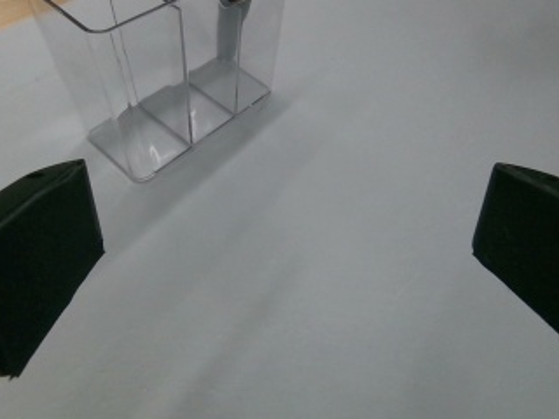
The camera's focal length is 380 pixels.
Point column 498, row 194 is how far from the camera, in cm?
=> 8.5 cm
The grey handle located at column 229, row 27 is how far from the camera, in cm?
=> 20.3 cm
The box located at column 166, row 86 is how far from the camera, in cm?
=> 19.4 cm
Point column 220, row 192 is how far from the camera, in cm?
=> 23.4 cm
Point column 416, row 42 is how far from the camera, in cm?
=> 34.9 cm
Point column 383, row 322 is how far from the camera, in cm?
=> 20.2 cm
